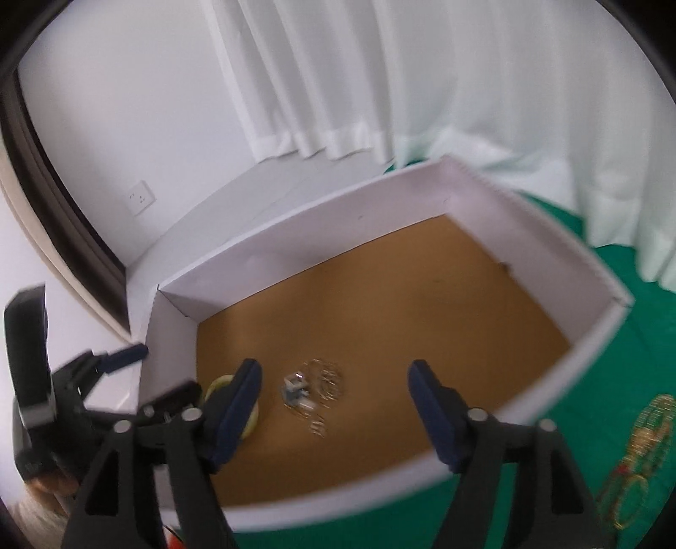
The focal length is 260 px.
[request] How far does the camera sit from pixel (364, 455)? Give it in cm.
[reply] approx. 19.1 cm
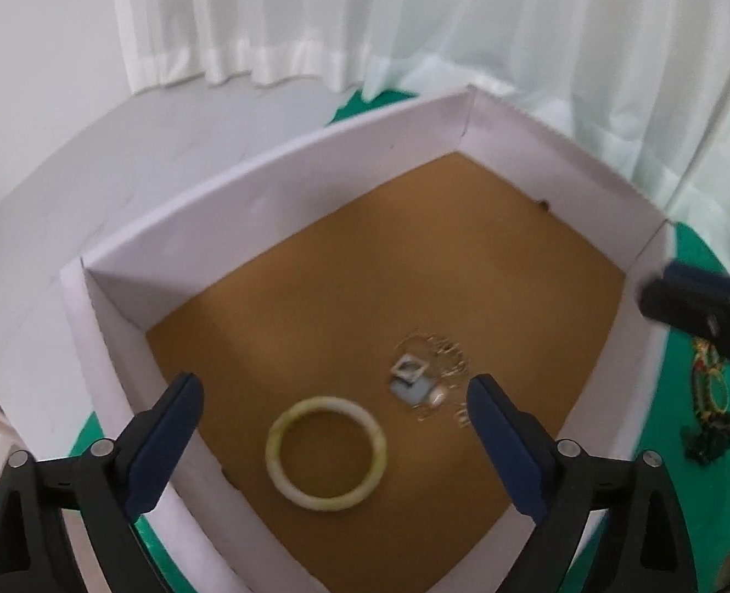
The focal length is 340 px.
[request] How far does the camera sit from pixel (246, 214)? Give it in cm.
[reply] approx. 21.9 cm
